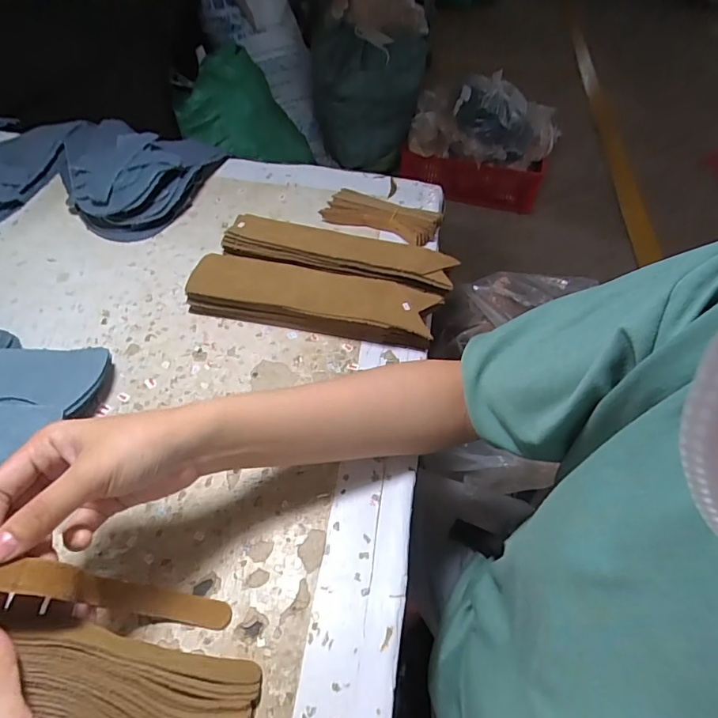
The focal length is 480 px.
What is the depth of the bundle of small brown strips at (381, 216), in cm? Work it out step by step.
Opposite edges: (327, 203), (437, 231)
True size ≈ 13.6 cm
Size in the image = √((437 - 327)² + (231 - 203)²) = 114 px
Distance from the camera = focal length × true size / size in the image = 480 × 13.6 / 114 = 57.3 cm
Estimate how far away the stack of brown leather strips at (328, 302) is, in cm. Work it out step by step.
Opposite edges: (185, 286), (427, 326)
True size ≈ 24.6 cm
Size in the image = √((427 - 185)² + (326 - 286)²) = 245 px
Distance from the camera = focal length × true size / size in the image = 480 × 24.6 / 245 = 48.2 cm
